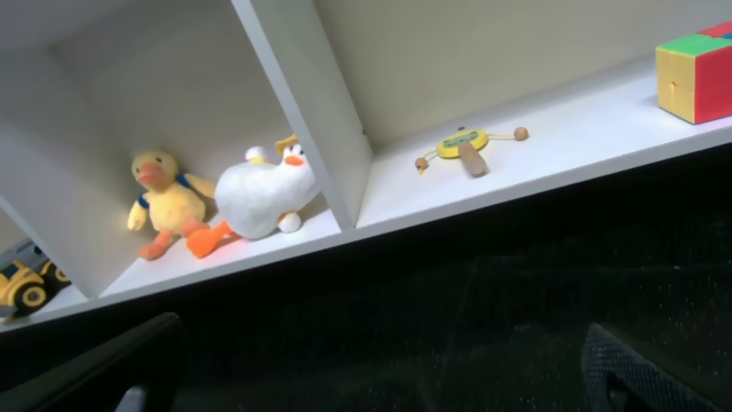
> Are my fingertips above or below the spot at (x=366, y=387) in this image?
above
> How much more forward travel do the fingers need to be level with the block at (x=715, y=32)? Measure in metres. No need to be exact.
about 0.23 metres
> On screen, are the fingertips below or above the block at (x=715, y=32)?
below
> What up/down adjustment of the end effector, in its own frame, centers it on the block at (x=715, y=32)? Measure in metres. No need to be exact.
up by 0.06 metres
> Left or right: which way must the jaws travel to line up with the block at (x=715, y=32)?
right
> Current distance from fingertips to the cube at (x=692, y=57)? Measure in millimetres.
about 300 millimetres
